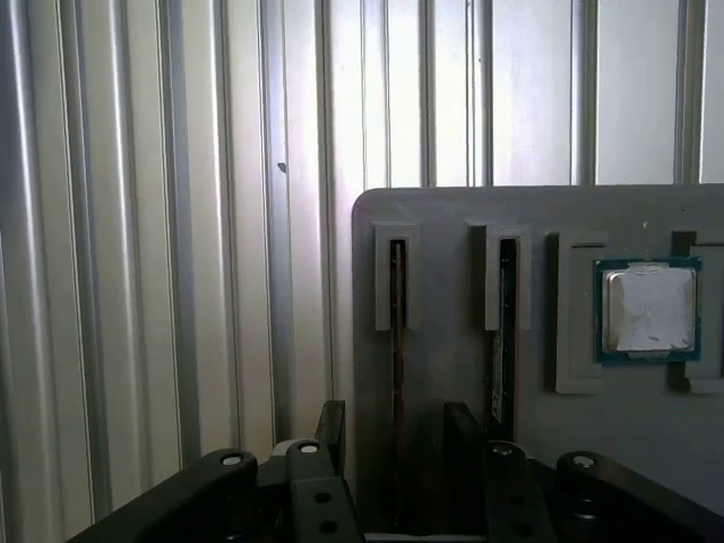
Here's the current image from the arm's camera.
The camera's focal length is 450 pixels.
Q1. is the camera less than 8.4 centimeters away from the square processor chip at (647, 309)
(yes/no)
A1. No

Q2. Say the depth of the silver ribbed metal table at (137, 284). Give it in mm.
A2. 179 millimeters

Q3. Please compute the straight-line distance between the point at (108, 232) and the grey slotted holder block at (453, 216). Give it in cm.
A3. 13.6 centimeters

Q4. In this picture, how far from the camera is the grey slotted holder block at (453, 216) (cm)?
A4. 16.6 centimeters

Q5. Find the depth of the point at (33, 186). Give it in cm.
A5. 17.8 centimeters

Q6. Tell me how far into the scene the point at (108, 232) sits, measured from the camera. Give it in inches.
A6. 7.0 inches

